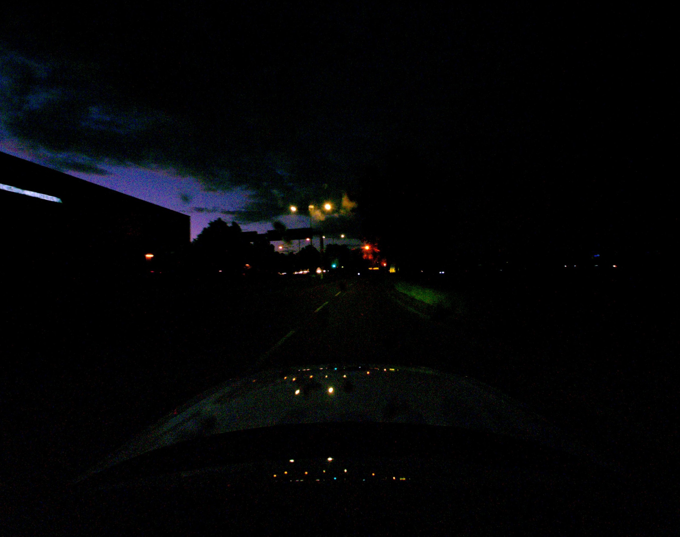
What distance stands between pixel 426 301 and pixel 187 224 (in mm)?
66732

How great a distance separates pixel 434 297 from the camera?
28.3 ft

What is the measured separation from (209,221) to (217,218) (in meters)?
1.84

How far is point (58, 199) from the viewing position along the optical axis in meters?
34.3

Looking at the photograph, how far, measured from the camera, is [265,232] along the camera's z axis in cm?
3754

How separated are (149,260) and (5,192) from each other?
16605mm

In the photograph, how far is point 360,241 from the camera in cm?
3419

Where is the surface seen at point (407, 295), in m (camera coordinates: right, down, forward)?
(2.97, 1.32, 12.07)

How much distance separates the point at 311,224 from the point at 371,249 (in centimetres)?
933

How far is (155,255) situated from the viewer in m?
52.0

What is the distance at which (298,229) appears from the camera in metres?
38.1

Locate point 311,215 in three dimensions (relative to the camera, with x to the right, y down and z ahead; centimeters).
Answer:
(-369, -560, 2782)

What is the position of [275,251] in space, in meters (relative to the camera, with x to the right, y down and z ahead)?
(-19.85, -4.40, 72.80)

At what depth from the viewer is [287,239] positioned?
38.2 metres

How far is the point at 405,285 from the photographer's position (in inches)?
521

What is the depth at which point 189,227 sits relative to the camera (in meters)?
61.7
